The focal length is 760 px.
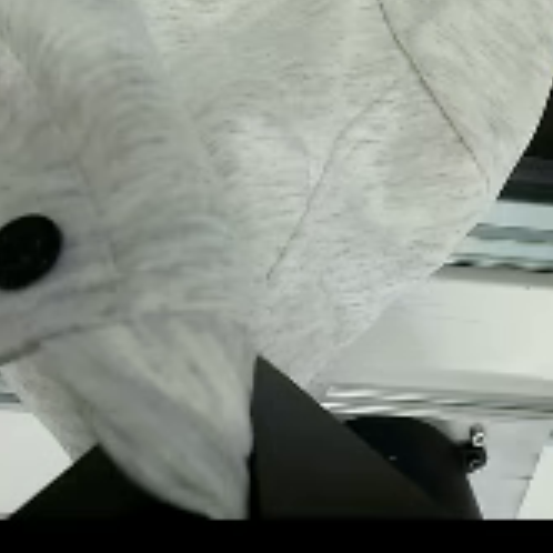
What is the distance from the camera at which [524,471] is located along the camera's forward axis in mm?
536

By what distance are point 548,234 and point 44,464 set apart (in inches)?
13.85

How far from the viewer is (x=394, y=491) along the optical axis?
0.481 ft

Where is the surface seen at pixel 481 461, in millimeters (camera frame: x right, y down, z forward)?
(135, 122, 515)

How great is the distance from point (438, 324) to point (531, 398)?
0.089 meters

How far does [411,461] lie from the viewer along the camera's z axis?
47.2 centimetres

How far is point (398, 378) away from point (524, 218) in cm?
12.5

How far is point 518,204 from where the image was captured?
428mm

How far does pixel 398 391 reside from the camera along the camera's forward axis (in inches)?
19.24

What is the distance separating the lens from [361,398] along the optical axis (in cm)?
48.9

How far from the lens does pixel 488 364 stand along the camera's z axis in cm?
48.7

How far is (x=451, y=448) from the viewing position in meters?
0.507

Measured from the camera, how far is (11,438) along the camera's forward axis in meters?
0.495

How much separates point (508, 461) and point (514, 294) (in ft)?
0.443

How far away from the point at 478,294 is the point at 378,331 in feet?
0.203

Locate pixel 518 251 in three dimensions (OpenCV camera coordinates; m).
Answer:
(0.137, -0.014, 0.445)

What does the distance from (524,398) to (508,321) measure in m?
0.063

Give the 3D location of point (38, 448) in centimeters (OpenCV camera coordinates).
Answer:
(-15.9, 11.5, 50.2)
